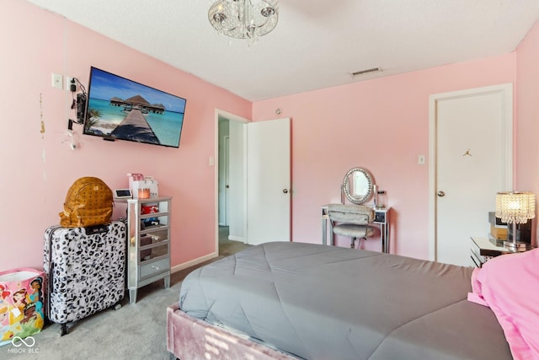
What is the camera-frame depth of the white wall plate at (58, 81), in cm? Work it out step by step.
Edges: (57, 73), (57, 88)
Actual size across the view ≈ 11.9 cm
Size in the image = 88 - 73 = 15 px
Focal length ≈ 240 px
Distance from the camera = focal length × actual size / size in the image = 240 × 11.9 / 15 = 190.4 cm
